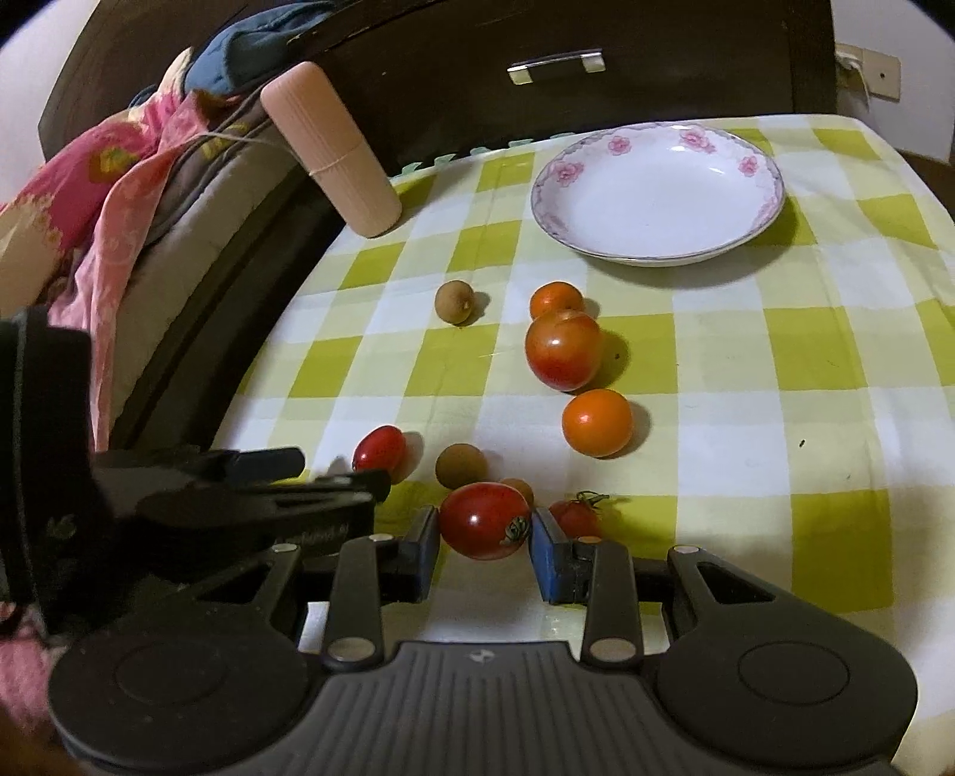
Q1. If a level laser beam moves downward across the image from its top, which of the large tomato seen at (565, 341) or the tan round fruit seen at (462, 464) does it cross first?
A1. the large tomato

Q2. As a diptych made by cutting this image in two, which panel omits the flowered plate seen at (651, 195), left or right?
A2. left

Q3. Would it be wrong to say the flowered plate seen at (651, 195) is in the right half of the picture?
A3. no

